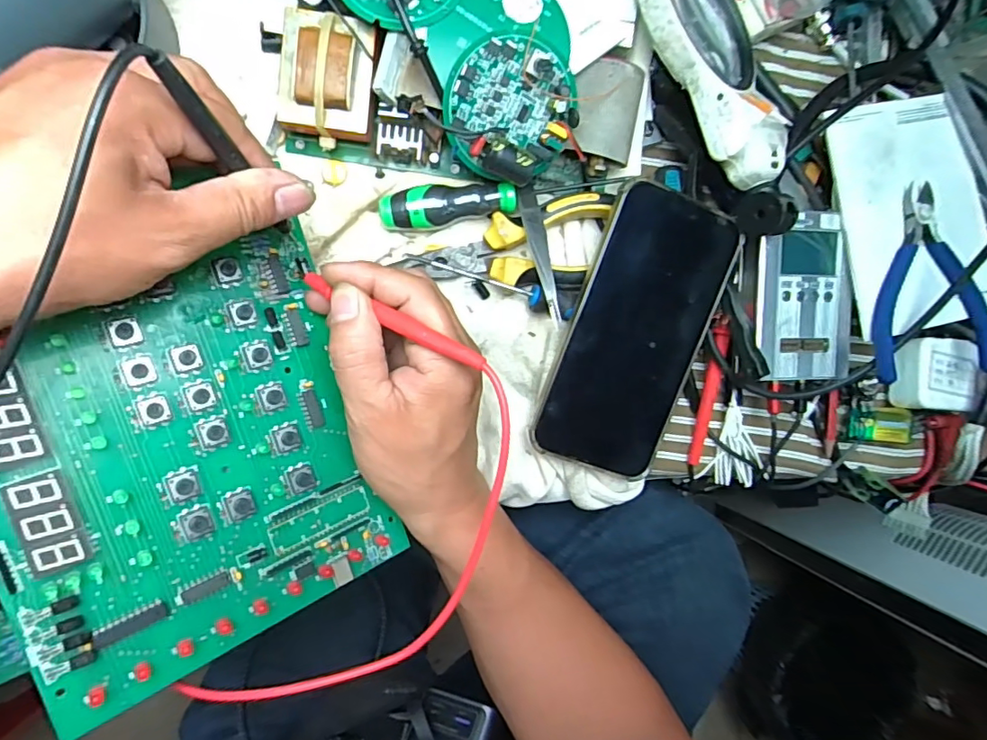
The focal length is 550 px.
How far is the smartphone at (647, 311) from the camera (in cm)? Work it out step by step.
Edge pixels: (689, 197), (587, 464)
Physical size across the line of sight ≈ 16.5 cm
Size in pixels = √((689 − 587)² + (464 − 197)²) = 286 px
Distance from the camera = focal length × physical size / size in pixels = 550 × 16.5 / 286 = 31.7 cm
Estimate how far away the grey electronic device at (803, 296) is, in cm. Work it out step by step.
Edge pixels: (803, 211), (803, 380)
Physical size across the line of sight ≈ 10.5 cm
Size in pixels = 380 − 211 = 169 px
Distance from the camera = focal length × physical size / size in pixels = 550 × 10.5 / 169 = 34.2 cm
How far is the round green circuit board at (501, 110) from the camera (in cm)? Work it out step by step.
Edge pixels: (513, 34), (513, 184)
Physical size across the line of sight ≈ 7.8 cm
Size in pixels = 184 − 34 = 150 px
Distance from the camera = focal length × physical size / size in pixels = 550 × 7.8 / 150 = 28.6 cm
